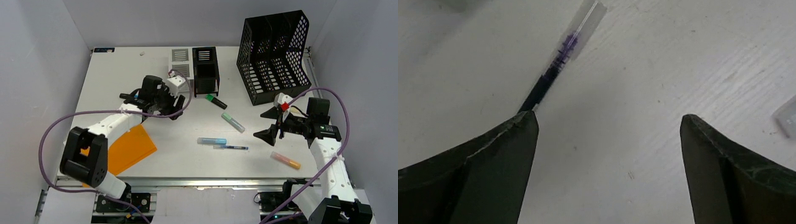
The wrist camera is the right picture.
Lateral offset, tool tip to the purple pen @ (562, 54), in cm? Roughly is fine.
left 4 centimetres
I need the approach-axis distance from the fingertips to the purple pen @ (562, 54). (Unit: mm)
83 millimetres
